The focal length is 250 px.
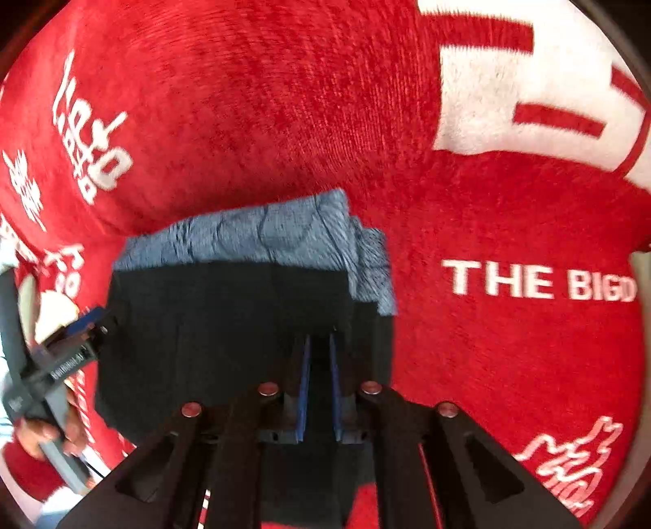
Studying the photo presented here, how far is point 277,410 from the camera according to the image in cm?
7.5

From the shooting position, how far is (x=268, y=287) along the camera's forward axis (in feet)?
0.472

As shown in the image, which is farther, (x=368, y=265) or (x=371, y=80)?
(x=368, y=265)

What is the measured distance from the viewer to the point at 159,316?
0.166 meters

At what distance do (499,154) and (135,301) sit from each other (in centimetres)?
29.6

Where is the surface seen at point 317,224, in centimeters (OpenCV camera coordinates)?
(-0.2, -2.7, 12.9)

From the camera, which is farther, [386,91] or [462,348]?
[462,348]

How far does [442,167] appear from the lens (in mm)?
133

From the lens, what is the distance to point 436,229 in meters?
0.170

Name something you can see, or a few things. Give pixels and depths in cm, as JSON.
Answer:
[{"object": "pants", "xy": [224, 326], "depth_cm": 14.8}]

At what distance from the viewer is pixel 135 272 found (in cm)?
18.4

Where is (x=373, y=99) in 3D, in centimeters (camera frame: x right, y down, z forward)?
(2.5, -8.4, 9.6)

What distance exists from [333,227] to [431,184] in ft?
0.268

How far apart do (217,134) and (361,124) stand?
0.273ft

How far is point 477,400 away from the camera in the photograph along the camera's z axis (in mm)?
130

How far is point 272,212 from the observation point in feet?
0.455

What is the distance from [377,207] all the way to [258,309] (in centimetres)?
11.5
